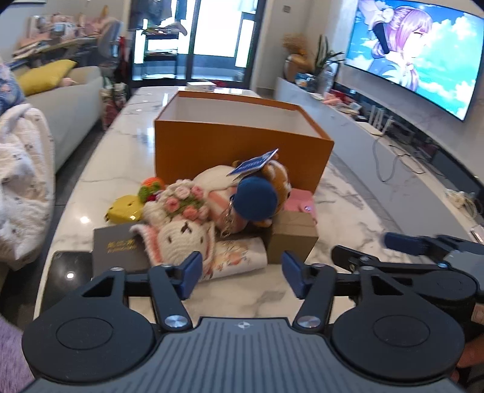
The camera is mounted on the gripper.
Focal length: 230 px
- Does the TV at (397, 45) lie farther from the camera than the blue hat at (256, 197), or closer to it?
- farther
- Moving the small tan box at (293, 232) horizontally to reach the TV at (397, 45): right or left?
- right
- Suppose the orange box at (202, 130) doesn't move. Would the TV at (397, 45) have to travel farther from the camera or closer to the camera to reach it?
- closer
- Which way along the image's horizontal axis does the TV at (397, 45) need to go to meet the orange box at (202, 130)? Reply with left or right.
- left
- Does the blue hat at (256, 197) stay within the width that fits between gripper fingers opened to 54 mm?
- yes
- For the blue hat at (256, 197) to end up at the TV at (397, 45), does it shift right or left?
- right
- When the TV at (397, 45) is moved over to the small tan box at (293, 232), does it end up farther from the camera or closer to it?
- closer
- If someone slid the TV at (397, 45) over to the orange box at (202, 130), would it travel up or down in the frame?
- down
